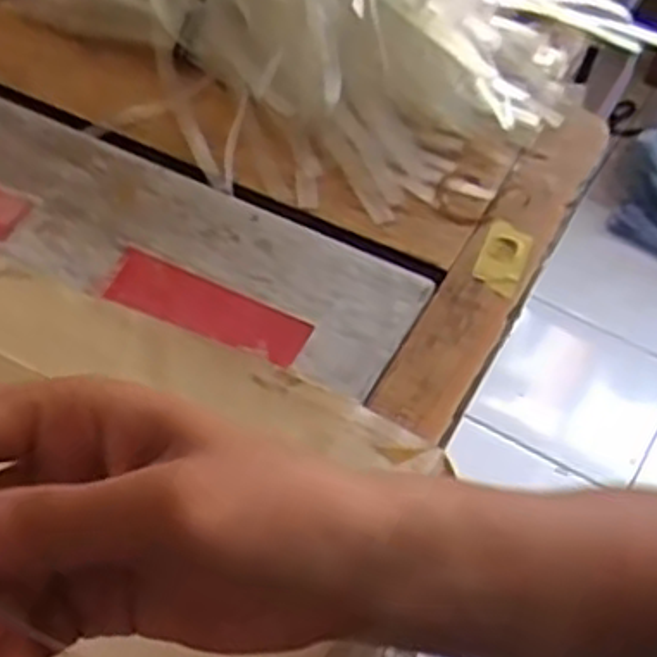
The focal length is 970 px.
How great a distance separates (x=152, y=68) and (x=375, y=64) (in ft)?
0.378

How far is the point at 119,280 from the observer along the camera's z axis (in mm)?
419

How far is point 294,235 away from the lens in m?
0.457

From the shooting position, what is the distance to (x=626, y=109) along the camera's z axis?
8.402ft

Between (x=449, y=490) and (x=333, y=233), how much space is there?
20.0cm

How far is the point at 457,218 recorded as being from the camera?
0.487 metres

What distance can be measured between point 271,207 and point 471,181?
0.101 meters

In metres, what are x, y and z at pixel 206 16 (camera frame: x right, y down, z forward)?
(-0.066, -0.159, 0.527)

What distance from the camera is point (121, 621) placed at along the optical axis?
26.4 centimetres

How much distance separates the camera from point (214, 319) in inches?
16.11

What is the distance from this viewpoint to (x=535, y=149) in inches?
20.77

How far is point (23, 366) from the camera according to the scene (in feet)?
1.232

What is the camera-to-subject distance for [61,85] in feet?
1.720

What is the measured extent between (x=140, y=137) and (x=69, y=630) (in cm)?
29.5

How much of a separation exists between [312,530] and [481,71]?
1.104ft

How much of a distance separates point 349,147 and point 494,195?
7.3 centimetres

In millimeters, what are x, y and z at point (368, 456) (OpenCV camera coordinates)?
(14, 50, 381)

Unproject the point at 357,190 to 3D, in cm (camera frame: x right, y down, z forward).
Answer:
(1.1, -6.4, 48.7)
